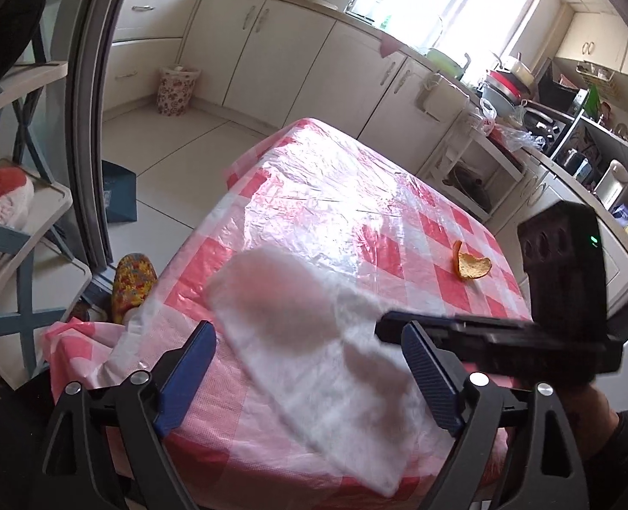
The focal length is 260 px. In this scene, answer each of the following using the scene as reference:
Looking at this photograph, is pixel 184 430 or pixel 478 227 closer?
pixel 184 430

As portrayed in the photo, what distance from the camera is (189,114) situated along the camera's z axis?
44.87 inches

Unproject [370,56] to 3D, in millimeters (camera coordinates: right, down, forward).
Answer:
(263, -904, 928)

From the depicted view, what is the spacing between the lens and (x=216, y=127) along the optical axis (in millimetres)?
1153

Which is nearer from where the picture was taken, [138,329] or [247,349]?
[138,329]

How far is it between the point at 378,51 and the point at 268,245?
3.985ft

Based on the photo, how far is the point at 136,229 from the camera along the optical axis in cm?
61.5

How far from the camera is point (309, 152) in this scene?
31.6 cm

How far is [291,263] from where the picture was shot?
0.18 metres

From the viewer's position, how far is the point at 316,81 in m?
1.06

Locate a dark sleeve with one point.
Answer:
(621,459)

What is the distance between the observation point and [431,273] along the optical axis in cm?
26.0

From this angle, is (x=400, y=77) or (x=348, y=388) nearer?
(x=348, y=388)

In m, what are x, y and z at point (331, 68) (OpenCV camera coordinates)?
(0.086, -0.870, 1.000)

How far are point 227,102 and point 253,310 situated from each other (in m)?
1.40

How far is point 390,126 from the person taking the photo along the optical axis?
1.13 m

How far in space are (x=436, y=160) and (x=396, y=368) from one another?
126.4 centimetres

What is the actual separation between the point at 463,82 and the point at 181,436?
1.93 metres
